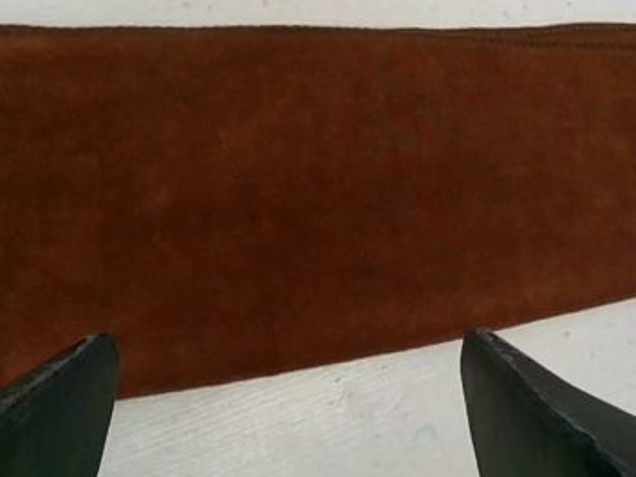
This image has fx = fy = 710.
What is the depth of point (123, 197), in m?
0.27
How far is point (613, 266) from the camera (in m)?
0.38
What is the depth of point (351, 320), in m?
0.31
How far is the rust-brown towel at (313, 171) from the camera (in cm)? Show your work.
True size ≈ 14.7 cm
Edges: (311, 29), (316, 363)
Apparent size = sqrt((316 - 311)^2 + (363 - 29)^2) = 334 px
Distance from the camera = focal length * true size / apparent size = 710 * 14.7 / 334 = 31.2 cm
